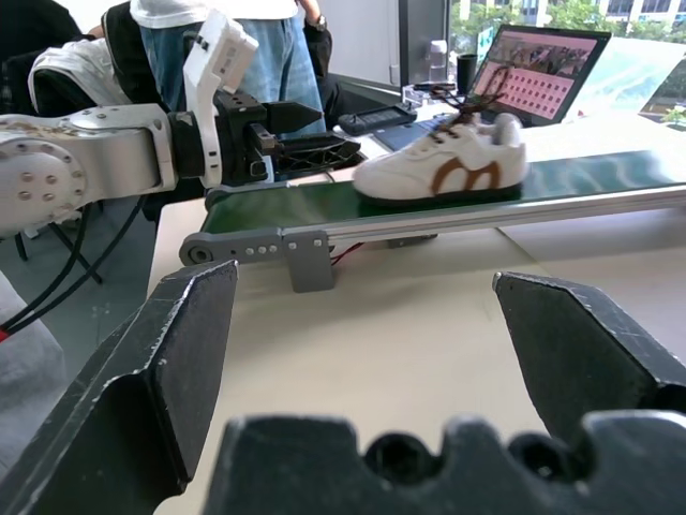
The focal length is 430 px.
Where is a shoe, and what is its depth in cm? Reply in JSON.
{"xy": [465, 161], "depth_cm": 36.4}
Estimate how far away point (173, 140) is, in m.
0.286
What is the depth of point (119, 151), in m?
0.261
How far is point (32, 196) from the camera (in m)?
0.240
